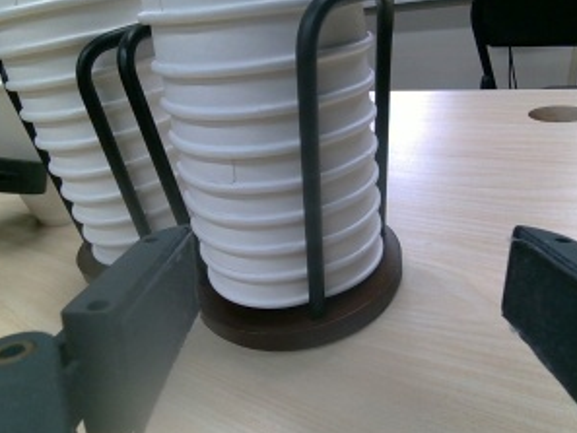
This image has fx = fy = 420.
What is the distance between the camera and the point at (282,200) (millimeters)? 155 millimeters
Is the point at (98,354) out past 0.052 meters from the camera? yes
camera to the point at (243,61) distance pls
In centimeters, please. 13.3 centimeters
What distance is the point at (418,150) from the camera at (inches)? 13.4 inches
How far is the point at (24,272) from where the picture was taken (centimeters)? 27.9 centimeters
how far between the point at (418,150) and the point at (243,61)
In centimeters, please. 24.0 centimeters
